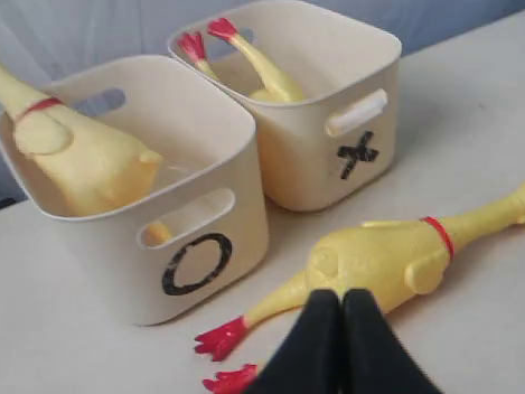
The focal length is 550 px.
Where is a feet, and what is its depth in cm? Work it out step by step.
Position in the image: (217, 343)
Edge pixels: (198, 353), (246, 331)
Size in the image = √((246 - 198)² + (353 - 331)²) = 53 px
Real size ≈ 4.2 cm
Distance from the camera = focal length × real size / size in the image = 550 × 4.2 / 53 = 43.6 cm
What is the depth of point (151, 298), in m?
0.456
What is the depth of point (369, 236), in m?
0.441
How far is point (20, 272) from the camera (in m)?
0.558
